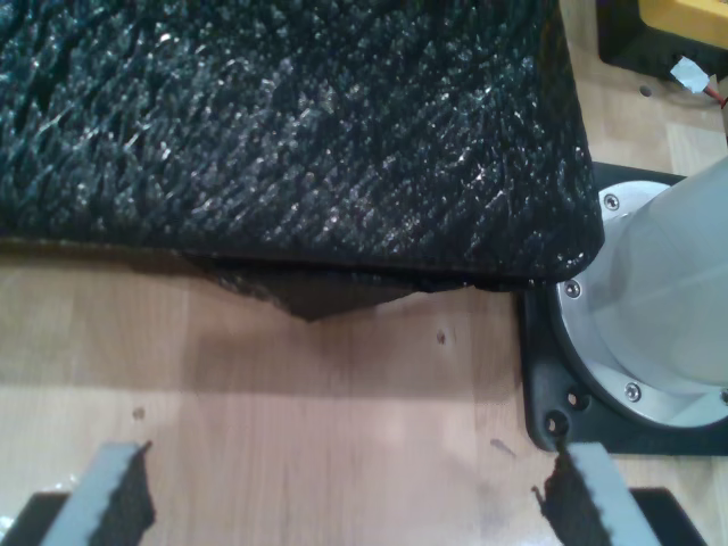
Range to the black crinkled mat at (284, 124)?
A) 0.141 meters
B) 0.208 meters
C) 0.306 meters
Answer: B
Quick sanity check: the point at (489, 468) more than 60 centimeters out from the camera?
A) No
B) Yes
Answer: A
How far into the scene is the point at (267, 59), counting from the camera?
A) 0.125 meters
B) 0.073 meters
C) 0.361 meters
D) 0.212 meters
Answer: D
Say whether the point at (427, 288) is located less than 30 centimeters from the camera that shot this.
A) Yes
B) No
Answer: A
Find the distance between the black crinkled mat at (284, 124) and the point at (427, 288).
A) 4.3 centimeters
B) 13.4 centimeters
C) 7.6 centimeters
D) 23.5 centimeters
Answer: C
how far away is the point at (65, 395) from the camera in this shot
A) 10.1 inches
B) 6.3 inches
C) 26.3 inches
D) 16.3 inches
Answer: A
